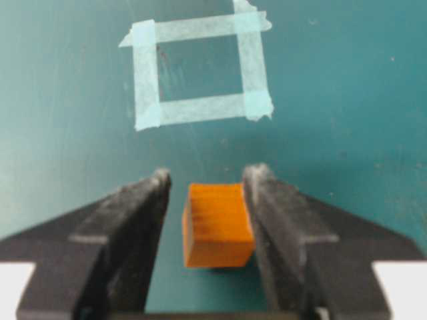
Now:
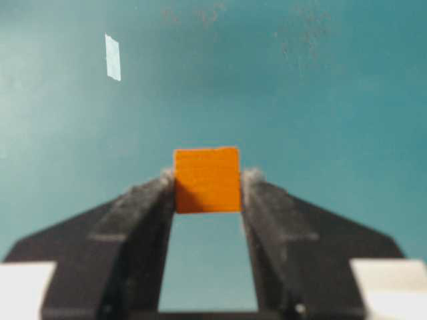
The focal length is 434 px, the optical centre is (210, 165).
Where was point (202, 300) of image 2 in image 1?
out of view
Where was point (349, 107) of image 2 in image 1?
out of view
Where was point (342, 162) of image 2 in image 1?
out of view
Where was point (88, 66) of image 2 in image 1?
out of view
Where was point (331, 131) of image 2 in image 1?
out of view
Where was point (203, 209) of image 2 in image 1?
moved
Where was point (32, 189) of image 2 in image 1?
out of view
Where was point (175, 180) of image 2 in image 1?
moved
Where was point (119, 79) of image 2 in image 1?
out of view
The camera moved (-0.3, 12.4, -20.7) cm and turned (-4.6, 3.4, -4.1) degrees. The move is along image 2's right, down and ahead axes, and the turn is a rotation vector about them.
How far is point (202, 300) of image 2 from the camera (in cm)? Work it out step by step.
Same point in image 1: out of view, so can't triangulate
Depth ≈ 35.4 cm
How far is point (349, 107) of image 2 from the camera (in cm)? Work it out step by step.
Same point in image 1: out of view, so can't triangulate
Depth ≈ 37.2 cm
